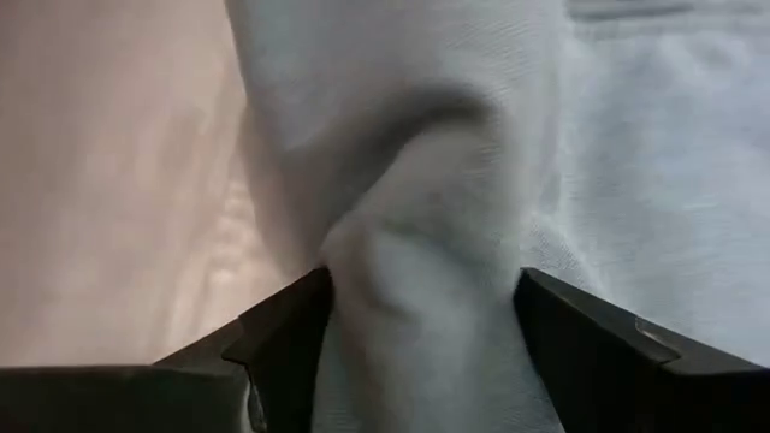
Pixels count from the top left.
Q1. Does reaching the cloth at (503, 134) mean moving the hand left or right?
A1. right

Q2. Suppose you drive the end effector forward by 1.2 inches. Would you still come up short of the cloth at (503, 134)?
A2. no

